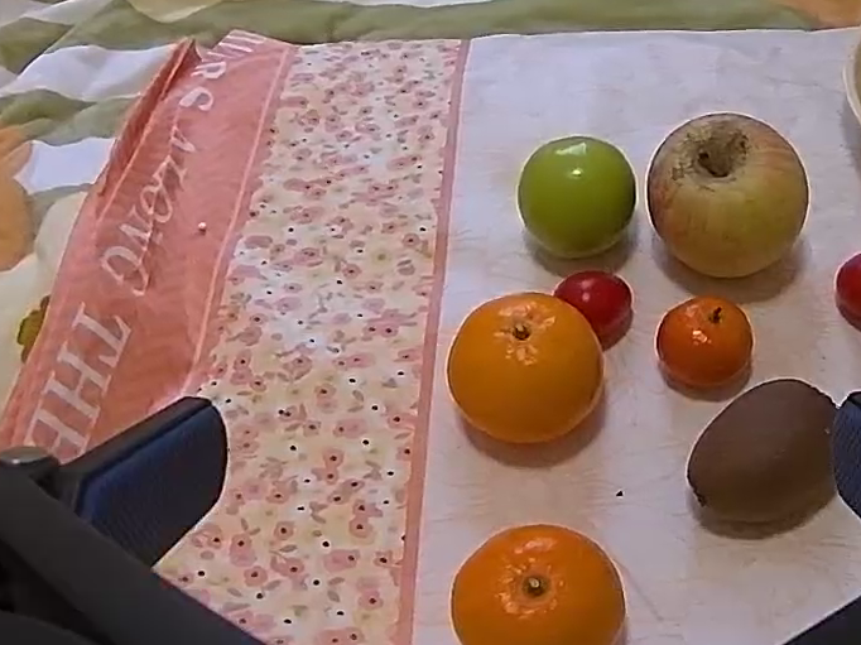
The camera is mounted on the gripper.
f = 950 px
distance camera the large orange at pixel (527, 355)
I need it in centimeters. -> about 35.8cm
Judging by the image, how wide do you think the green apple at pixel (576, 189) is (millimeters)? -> about 53mm
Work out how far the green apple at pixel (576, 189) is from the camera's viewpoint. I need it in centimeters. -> about 42.3cm
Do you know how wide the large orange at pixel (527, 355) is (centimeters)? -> about 6.1cm
